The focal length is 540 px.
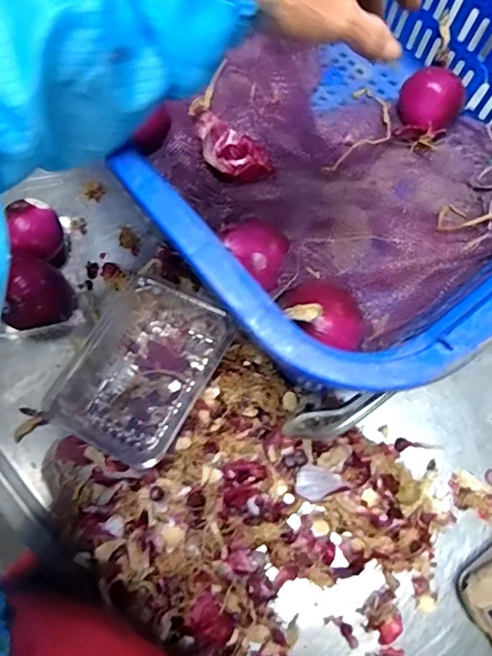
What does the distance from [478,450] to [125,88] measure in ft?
1.603

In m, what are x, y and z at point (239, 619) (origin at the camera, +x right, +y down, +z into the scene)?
(-0.006, 0.270, 0.504)

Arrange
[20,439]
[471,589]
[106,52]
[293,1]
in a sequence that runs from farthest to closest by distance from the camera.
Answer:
[20,439] → [471,589] → [293,1] → [106,52]

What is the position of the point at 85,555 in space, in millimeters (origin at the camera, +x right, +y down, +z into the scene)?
(-149, 211, 505)

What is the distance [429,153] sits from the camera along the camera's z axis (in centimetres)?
63.4

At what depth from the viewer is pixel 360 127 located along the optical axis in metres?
0.639

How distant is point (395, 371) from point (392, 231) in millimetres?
338

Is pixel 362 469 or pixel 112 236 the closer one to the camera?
pixel 362 469

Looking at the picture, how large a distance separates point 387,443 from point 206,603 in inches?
9.38

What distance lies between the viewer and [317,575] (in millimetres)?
529

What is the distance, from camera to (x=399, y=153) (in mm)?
628

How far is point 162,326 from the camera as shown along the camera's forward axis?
0.606 meters

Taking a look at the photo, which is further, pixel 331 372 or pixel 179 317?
pixel 179 317

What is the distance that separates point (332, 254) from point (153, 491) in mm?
304

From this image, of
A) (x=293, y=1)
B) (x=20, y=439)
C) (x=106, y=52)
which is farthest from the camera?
(x=20, y=439)

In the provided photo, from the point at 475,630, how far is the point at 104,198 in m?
0.603

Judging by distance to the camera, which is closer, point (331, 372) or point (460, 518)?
point (331, 372)

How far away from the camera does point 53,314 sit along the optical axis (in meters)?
0.560

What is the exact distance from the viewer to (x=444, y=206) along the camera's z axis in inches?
24.31

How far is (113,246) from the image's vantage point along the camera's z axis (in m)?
0.632

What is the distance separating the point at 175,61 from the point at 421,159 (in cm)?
42.5

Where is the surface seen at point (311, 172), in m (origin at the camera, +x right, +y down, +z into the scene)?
(0.071, -0.170, 0.596)

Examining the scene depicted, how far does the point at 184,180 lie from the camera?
620 mm
